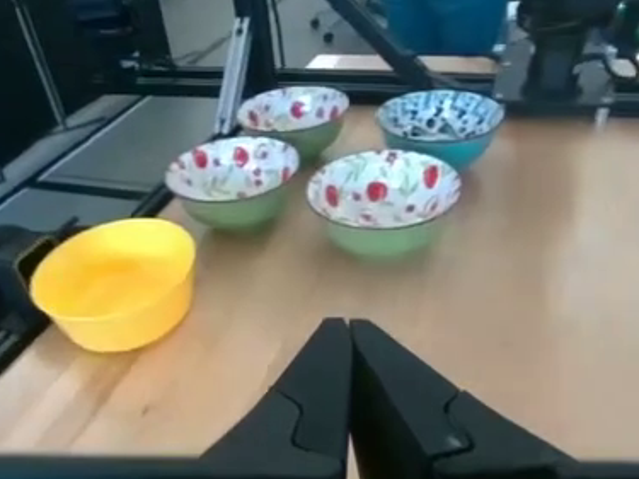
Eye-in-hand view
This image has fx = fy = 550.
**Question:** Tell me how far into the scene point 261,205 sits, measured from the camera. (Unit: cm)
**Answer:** 47.4 cm

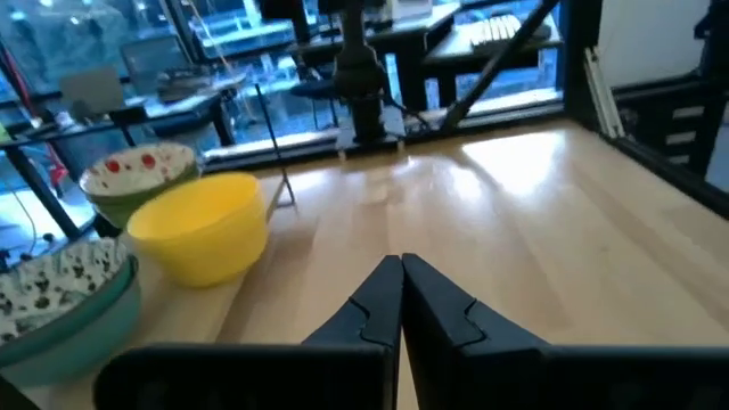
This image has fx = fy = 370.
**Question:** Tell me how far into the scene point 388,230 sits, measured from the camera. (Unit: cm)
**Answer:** 44.9 cm

